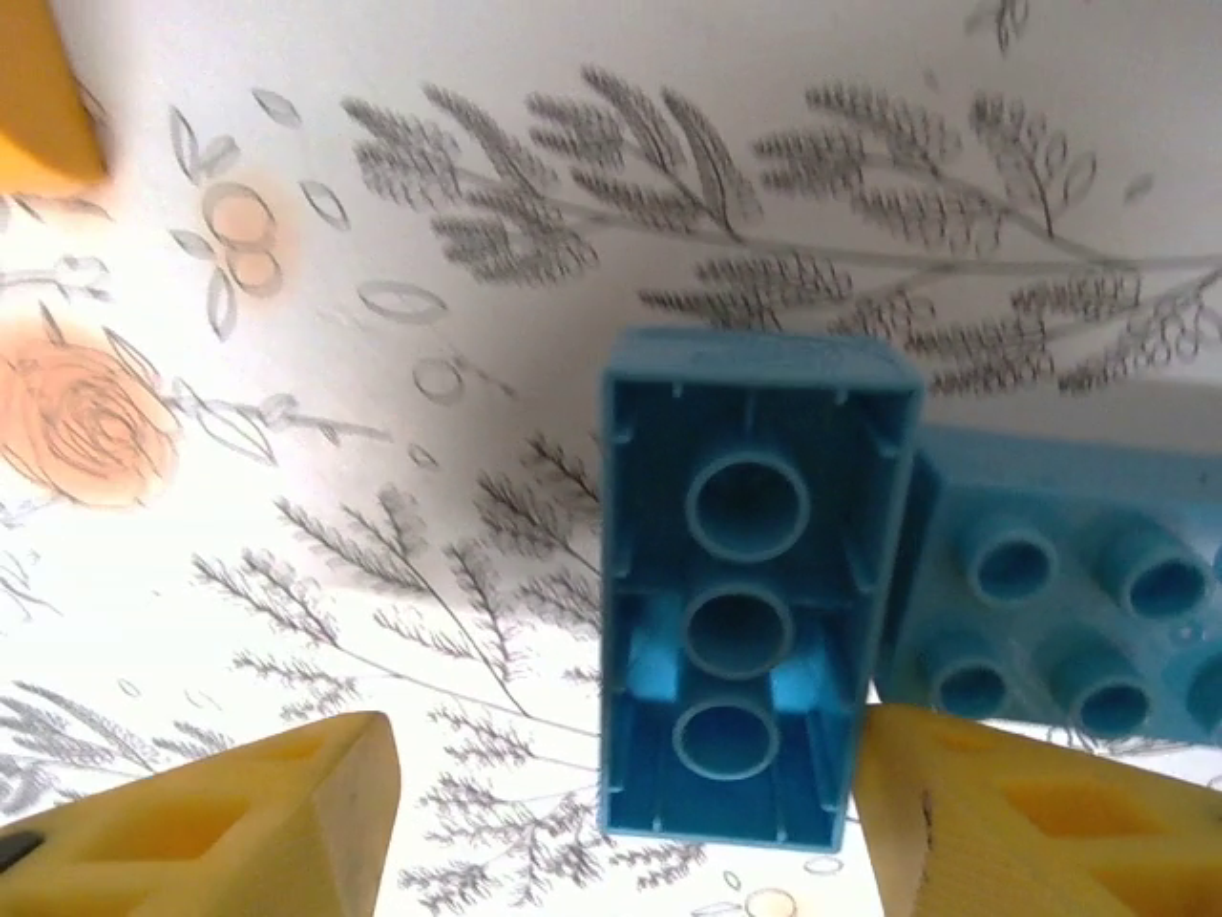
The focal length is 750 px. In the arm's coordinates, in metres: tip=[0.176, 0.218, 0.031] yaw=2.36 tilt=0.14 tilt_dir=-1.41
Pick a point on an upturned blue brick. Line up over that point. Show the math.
Upturned blue brick: pixel (749, 583)
Spot straight below the gripper: (629, 721)
Error right in the picture ≈ 0.014 m
Error up in the picture ≈ 0.023 m
Picture right, in the arm's axes = (cos(yaw), sin(yaw)) = (cos(2.36), sin(2.36)) = (-0.710, 0.704)
Picture up, in the arm's axes = (-sin(yaw), cos(yaw)) = (-0.704, -0.710)
Move = error right * picture right + error up * picture up = 0.014 * (-0.710, 0.704) + 0.023 * (-0.704, -0.710) = (-0.026, -0.006) m
Target = tip + move = (0.176, 0.218) + (-0.026, -0.006) = (0.150, 0.212) m
Distance to move = sqrt((-0.026)^2 + (-0.006)^2) = 0.027 m
Lined up already (within 0.02 m)? 0.027 >= 0.02, so no
